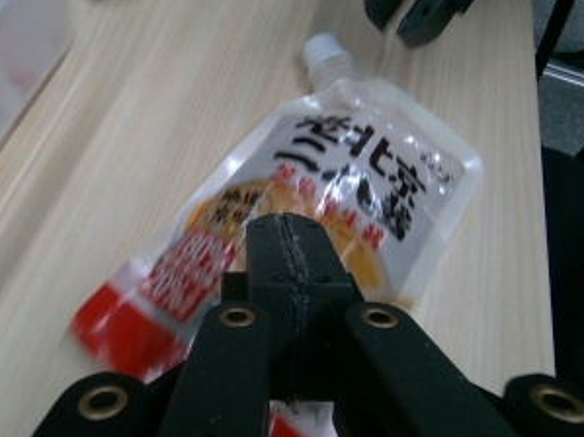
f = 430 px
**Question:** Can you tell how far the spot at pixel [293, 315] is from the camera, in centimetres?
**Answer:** It's about 7.7 cm away.

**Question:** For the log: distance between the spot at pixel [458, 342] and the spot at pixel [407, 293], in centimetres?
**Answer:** approx 2.7 cm

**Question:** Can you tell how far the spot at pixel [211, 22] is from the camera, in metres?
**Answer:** It's roughly 0.210 m from the lens.

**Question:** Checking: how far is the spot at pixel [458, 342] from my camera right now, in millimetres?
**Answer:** It's about 162 mm away.

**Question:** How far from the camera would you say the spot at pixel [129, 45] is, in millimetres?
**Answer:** Roughly 192 mm.

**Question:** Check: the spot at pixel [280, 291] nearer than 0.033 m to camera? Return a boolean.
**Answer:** false

